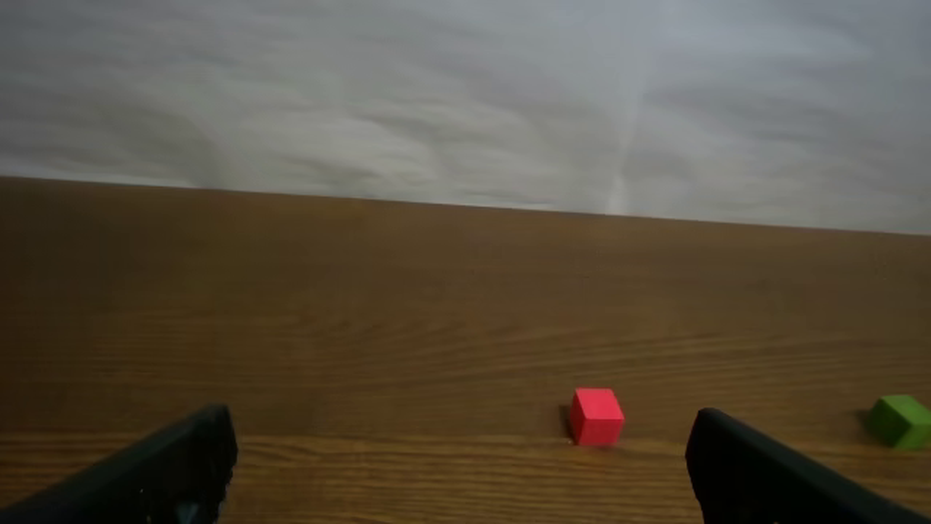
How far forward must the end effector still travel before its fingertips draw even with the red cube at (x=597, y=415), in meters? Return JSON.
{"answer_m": 0.161}
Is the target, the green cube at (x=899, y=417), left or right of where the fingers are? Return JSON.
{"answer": "right"}
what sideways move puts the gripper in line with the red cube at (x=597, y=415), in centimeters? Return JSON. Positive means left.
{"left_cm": -8.6}
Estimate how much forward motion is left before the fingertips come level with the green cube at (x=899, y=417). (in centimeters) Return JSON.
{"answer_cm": 18.7}
